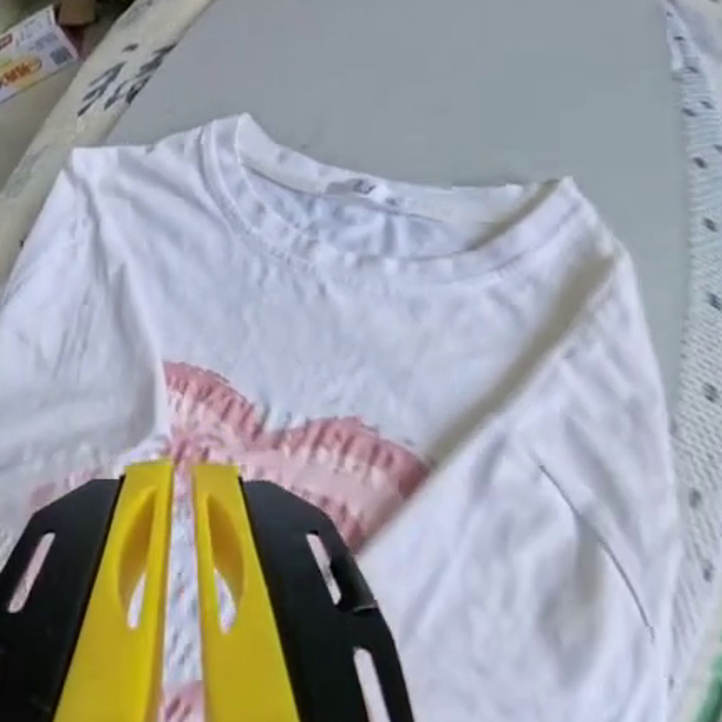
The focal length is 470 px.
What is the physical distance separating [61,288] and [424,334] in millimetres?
278

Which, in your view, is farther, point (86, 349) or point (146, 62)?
point (146, 62)

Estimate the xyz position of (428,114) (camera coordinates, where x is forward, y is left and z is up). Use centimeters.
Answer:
(38.7, -6.6, 20.3)

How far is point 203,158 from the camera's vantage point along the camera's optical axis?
1.234ft

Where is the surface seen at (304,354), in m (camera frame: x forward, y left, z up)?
(0.308, 0.036, 0.005)

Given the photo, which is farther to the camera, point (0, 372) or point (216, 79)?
point (216, 79)

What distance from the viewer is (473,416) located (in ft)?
0.938

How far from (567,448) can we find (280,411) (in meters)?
0.173

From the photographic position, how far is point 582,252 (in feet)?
1.069

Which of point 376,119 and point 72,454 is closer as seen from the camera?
point 72,454

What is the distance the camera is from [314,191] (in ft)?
1.186

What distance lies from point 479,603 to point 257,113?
41.4 cm

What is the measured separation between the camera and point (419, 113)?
1.275 feet

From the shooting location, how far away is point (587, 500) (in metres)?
0.260

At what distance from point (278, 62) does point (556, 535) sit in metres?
0.455

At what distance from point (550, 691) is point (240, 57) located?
0.570 metres

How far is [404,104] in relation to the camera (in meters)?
0.394

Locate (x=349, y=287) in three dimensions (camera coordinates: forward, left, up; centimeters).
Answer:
(32.5, 0.7, 4.9)

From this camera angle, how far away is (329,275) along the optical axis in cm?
33.0

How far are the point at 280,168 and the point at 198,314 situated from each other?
14.1 cm

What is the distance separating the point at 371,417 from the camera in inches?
11.41
